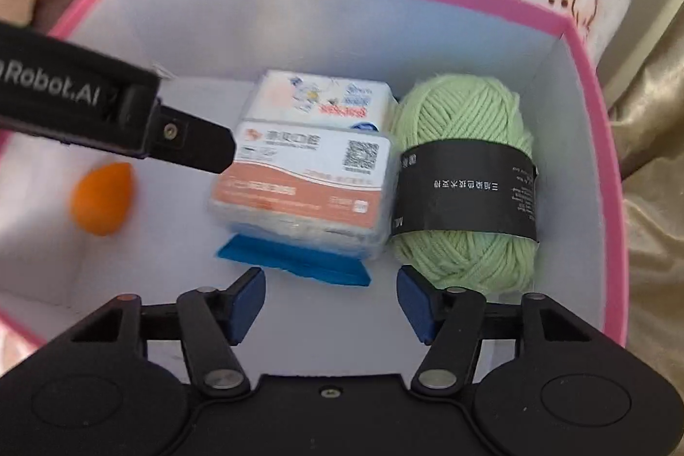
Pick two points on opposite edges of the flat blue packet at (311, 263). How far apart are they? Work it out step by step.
Actual size ≈ 8.1 cm
Edge pixels: (222, 245), (369, 276)
Apparent size = √((369 - 222)² + (276 - 245)²) = 150 px
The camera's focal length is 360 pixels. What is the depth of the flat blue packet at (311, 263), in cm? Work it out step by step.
Distance from the camera = focal length · actual size / apparent size = 360 · 8.1 / 150 = 19.4 cm
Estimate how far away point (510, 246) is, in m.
0.14
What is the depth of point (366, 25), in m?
0.18
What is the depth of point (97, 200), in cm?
18.9
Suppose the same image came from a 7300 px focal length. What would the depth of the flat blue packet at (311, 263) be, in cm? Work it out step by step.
Distance from the camera = focal length · actual size / apparent size = 7300 · 8.1 / 150 = 394.2 cm
